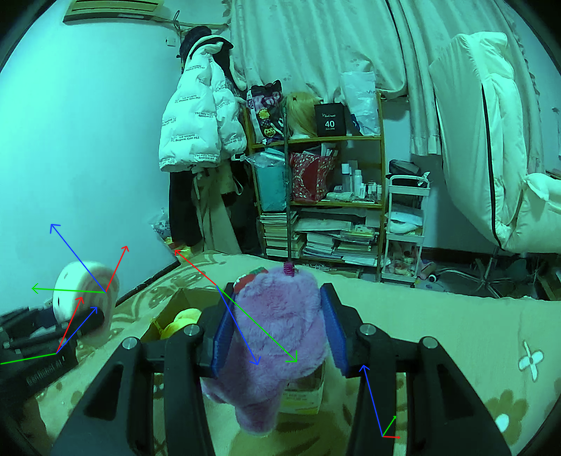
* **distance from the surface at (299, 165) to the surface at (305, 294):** 994 millimetres.
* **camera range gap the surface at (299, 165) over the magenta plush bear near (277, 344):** 931 millimetres.
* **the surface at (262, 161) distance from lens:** 1041 millimetres.
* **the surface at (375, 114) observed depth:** 792 millimetres.
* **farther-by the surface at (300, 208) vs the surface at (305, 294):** 1076 millimetres.
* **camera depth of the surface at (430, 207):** 1043 millimetres.
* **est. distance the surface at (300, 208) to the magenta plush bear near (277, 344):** 1108 millimetres.
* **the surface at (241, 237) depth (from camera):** 1307 millimetres.
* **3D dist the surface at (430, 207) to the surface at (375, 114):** 644 millimetres.
